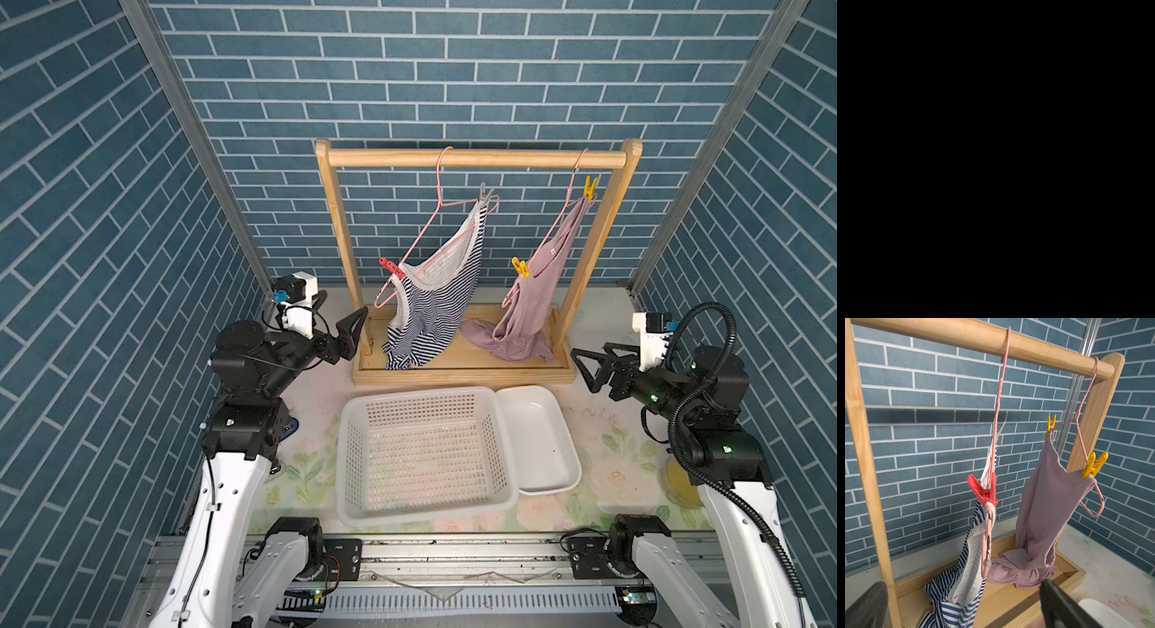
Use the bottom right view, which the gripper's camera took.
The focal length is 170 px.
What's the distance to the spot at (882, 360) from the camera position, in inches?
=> 14.3 in or so.
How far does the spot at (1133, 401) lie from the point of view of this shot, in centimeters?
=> Roughly 75.1 cm from the viewpoint.
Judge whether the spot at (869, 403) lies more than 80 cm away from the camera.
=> Nope
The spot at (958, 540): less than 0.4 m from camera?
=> Nope
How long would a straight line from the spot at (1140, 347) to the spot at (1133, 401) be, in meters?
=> They're about 0.157 m apart.
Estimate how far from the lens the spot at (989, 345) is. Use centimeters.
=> Roughly 23.2 cm from the viewpoint.
